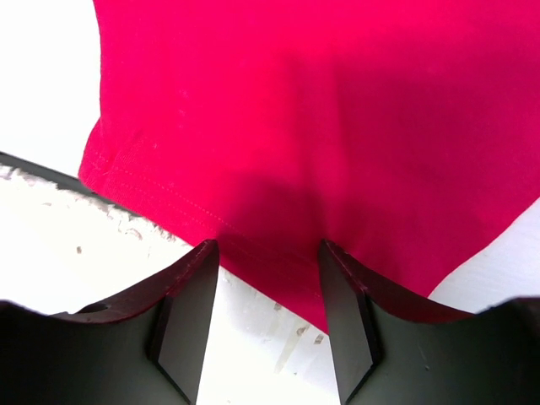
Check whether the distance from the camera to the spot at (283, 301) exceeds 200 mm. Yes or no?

No

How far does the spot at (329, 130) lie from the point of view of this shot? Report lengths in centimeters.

12 cm from the camera.

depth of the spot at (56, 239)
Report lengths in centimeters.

Somewhere near 18 cm.

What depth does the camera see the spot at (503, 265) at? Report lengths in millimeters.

The spot at (503, 265) sits about 136 mm away.

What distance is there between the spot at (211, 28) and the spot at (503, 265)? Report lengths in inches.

Just about 6 in.

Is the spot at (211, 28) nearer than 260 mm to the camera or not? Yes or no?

Yes

